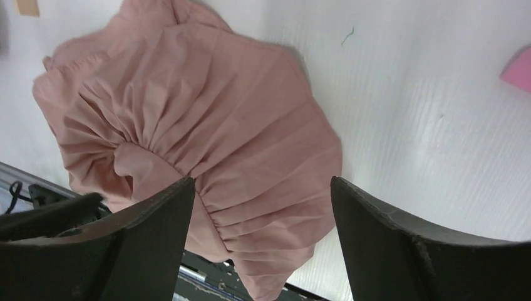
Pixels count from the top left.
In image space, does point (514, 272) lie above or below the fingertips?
Below
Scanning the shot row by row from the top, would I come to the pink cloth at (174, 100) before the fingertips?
Yes
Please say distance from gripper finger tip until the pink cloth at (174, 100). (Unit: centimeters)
Approx. 13.0 cm
